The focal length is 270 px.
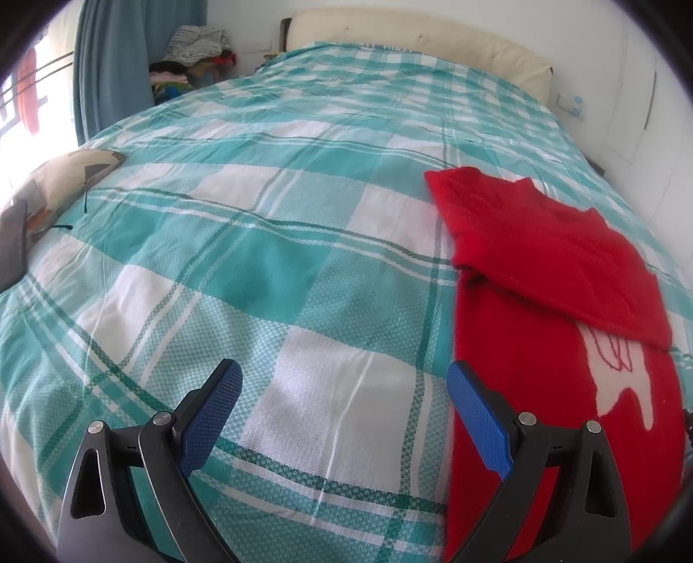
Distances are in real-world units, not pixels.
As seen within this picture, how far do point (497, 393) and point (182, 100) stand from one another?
3.546ft

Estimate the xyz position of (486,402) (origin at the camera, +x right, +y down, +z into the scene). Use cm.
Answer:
(5.0, 4.0, 7.7)

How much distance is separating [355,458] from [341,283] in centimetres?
10.4

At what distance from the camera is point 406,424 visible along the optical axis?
114 millimetres

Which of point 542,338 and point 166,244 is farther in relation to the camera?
point 166,244

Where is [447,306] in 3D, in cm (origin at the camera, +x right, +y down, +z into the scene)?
(7.0, 1.3, 16.9)

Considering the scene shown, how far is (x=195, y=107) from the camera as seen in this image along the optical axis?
0.52m

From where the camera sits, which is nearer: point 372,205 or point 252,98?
point 372,205

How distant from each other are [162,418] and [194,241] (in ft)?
0.53

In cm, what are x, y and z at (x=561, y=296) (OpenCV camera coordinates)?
(17.1, 0.7, 15.8)

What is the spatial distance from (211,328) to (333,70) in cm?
132.6

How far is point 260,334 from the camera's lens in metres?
0.14

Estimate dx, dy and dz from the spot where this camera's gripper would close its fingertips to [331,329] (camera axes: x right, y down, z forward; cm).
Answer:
(-0.6, -1.1, 1.7)

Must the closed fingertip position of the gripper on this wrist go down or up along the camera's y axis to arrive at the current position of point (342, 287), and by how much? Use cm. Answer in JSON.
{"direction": "up", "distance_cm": 3.4}

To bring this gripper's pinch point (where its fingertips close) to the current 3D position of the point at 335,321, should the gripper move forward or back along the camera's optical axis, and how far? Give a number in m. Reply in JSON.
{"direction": "forward", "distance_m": 0.020}

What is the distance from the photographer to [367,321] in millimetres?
154

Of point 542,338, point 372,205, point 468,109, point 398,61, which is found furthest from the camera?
point 398,61

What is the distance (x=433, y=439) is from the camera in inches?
4.31

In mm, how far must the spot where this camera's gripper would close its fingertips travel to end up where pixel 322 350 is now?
13

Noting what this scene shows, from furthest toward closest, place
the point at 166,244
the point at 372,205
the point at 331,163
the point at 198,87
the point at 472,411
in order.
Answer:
the point at 198,87, the point at 331,163, the point at 372,205, the point at 166,244, the point at 472,411

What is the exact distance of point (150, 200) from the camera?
9.09 inches

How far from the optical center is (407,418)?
11.7 centimetres

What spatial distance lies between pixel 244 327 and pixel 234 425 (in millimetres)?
58

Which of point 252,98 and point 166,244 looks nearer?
point 166,244

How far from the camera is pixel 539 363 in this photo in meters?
0.13

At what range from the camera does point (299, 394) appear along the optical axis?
0.12 meters

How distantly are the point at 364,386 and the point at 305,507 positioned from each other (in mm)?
67
